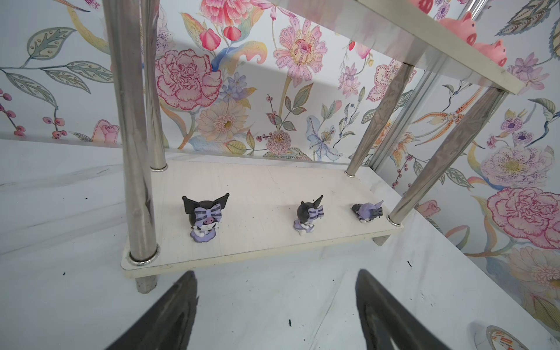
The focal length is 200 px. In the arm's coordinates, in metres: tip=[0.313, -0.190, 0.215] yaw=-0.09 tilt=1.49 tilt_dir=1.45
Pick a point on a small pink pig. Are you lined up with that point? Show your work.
Small pink pig: at (463, 27)
Spot straight below the gripper: below the image
Error right in the image: about 0.170 m
Error up in the image: about 0.208 m
Image right, in the arm's axes = (cos(yaw), sin(yaw)) = (cos(-0.09), sin(-0.09)) = (0.996, -0.090)
Image up, in the arm's axes = (-sin(yaw), cos(yaw)) = (0.090, 0.996)
Move = error right * image right + error up * image up = 0.170 * (0.996, -0.090) + 0.208 * (0.090, 0.996) = (0.188, 0.192) m
New position = tip + move = (0.313, -0.190) + (0.188, 0.192) = (0.501, 0.002) m
Distance to move = sqrt(0.188^2 + 0.192^2) = 0.269 m
Lined up (within 0.02 m)? 0.269 >= 0.02, so no
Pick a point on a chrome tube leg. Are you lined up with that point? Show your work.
Chrome tube leg: at (465, 131)
Spot straight below the gripper: below the image
Error right in the image: about 0.306 m
Error up in the image: about 0.247 m
Image right, in the arm's axes = (cos(yaw), sin(yaw)) = (cos(-0.09), sin(-0.09)) = (0.996, -0.090)
Image up, in the arm's axes = (-sin(yaw), cos(yaw)) = (0.090, 0.996)
Move = error right * image right + error up * image up = 0.306 * (0.996, -0.090) + 0.247 * (0.090, 0.996) = (0.327, 0.218) m
New position = tip + move = (0.313, -0.190) + (0.327, 0.218) = (0.640, 0.028) m
Distance to move = sqrt(0.327^2 + 0.218^2) = 0.393 m
Lined up (within 0.02 m)? 0.393 >= 0.02, so no
